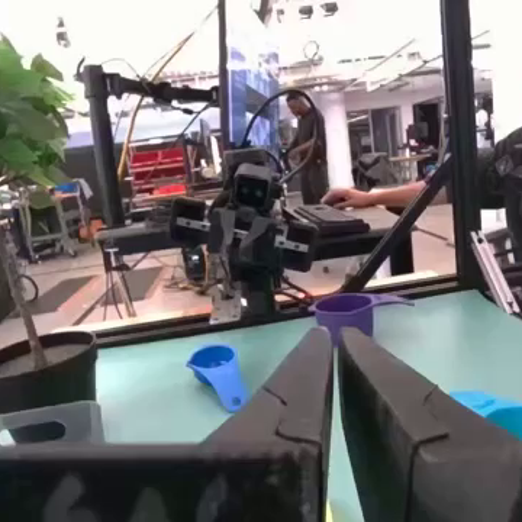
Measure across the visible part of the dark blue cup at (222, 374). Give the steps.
Real span ~ 4.5 cm
Edges: (210, 386), (238, 361)
Apparent span = sqrt((238 - 210)**2 + (386 - 361)**2) = 38 px
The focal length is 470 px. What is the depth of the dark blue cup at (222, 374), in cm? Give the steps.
Depth = focal length * real span / apparent span = 470 * 4.5 / 38 = 55.7 cm
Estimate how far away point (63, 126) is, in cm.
44.6
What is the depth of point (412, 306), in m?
0.75
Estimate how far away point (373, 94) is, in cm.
471.2
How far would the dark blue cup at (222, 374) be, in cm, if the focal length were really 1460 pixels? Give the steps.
Depth = focal length * real span / apparent span = 1460 * 4.5 / 38 = 172.9 cm
